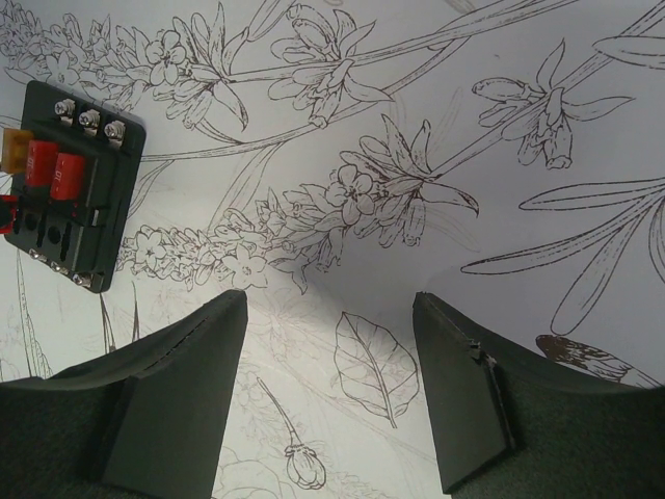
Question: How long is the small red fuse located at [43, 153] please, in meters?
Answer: 0.019 meters.

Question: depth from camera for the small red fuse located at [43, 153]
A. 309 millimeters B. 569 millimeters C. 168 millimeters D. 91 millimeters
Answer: C. 168 millimeters

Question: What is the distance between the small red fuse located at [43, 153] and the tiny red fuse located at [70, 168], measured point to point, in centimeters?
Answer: 1.5 centimeters.

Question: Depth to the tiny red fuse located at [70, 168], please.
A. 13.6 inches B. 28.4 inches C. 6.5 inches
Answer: C. 6.5 inches

